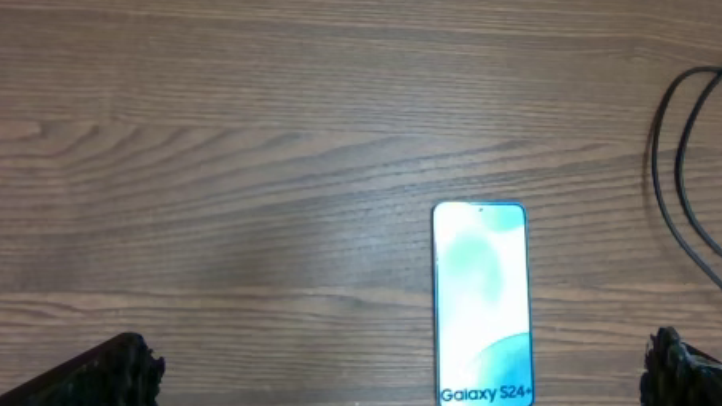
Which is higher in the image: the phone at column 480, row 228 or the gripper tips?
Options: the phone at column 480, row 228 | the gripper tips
the phone at column 480, row 228
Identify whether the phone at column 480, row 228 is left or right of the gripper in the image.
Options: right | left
right
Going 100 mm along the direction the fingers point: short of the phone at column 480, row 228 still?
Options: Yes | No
Yes
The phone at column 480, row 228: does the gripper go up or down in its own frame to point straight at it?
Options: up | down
down
